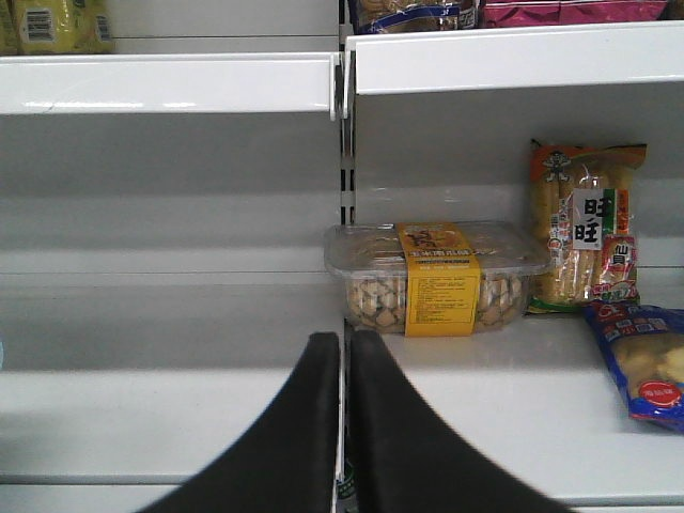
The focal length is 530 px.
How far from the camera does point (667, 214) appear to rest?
2.192ft

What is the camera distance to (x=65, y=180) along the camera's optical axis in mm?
682

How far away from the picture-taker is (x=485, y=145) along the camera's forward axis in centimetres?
64.9

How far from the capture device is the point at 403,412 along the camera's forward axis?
8.3cm

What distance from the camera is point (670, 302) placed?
63.3cm

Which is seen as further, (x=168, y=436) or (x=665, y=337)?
(x=665, y=337)

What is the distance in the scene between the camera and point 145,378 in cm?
52.8

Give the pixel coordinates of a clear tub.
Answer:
(433, 278)

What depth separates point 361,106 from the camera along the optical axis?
633mm

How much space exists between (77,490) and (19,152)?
1.473 ft

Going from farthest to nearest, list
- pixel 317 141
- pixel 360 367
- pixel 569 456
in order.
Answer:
pixel 317 141 → pixel 569 456 → pixel 360 367

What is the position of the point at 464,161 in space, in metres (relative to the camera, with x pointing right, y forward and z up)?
(0.153, 0.657, 0.098)

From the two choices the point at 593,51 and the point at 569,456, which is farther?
the point at 569,456

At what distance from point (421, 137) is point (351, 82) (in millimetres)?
369

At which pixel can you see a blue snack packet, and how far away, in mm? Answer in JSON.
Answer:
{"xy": [641, 369], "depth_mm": 463}

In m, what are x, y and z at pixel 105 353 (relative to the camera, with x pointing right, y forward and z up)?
(-0.254, 0.574, -0.122)

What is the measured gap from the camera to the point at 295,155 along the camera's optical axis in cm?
65.9

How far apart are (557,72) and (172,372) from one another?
44.2 centimetres

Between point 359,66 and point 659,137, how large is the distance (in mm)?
512
